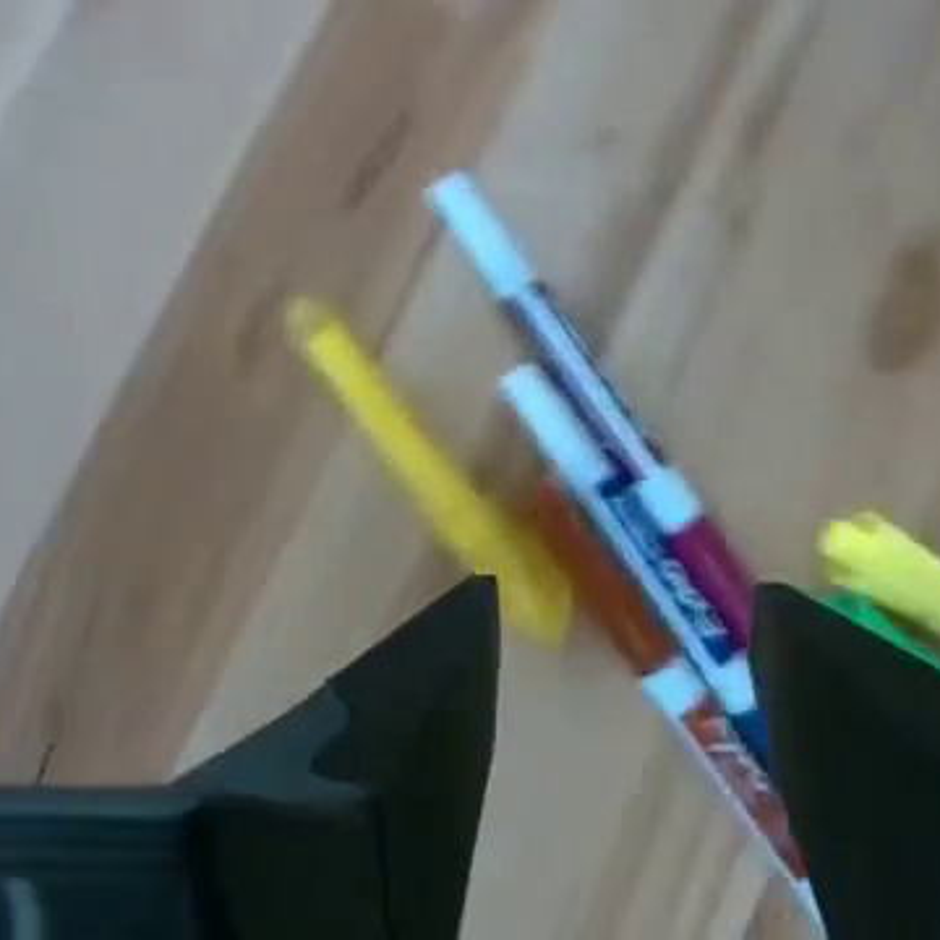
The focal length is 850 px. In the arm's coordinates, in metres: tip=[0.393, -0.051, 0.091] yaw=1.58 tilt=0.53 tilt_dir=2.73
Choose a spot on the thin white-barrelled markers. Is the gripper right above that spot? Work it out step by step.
Thin white-barrelled markers: at (625, 536)
Going straight down, the gripper lands at: (533, 613)
Offset right in the picture ≈ 0.019 m
Offset up in the picture ≈ 0.017 m
Picture right, in the arm's axes = (cos(yaw), sin(yaw)) = (cos(1.58), sin(1.58)) = (-0.009, 1.000)
Picture up, in the arm's axes = (-sin(yaw), cos(yaw)) = (-1.000, -0.009)
Move = offset right × picture right + offset up × picture up = 0.019 × (-0.009, 1.000) + 0.017 × (-1.000, -0.009) = (-0.017, 0.019) m
New position = tip + move = (0.393, -0.051) + (-0.017, 0.019) = (0.376, -0.032) m
Distance to move = √((-0.017)² + 0.019²) = 0.025 m
Lined up (within 0.02 m)? 0.025 ≥ 0.02, so no
